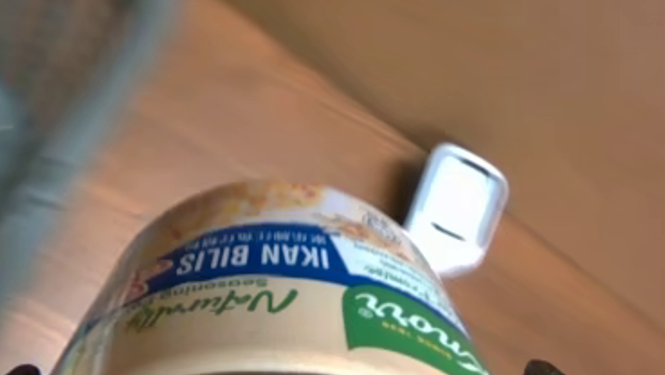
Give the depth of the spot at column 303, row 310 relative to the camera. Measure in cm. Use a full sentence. The z-distance from the camera to the spot at column 303, row 310 is 7.1 cm.
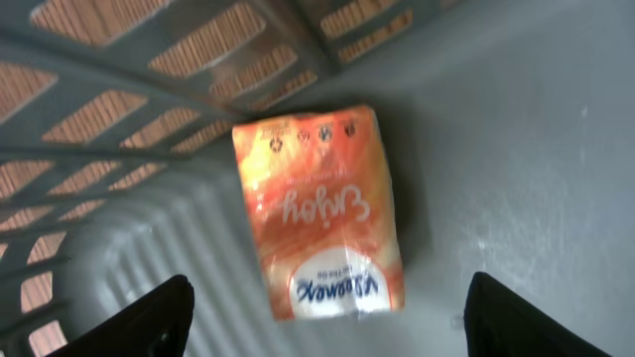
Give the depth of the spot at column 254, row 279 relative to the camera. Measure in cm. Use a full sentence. The z-distance from the camera to the spot at column 254, row 279 is 15.5 cm.
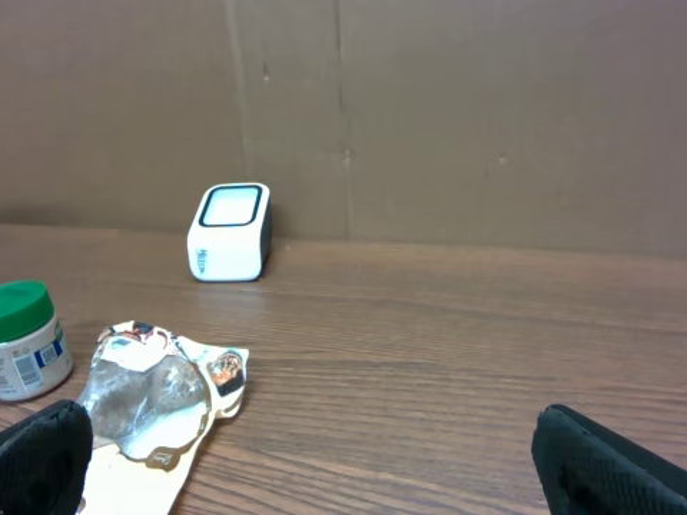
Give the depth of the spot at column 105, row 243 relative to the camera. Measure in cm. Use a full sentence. The z-distance from the camera to the spot at column 105, row 243 is 70.3 cm.
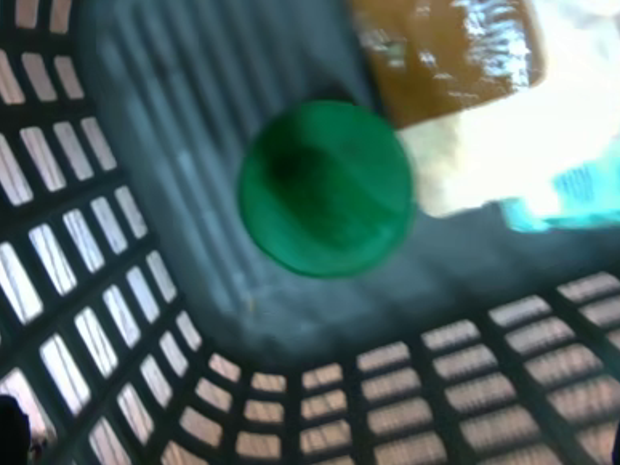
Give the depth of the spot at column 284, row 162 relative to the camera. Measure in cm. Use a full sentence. The z-distance from the camera to the spot at column 284, row 162 is 18.5 cm.
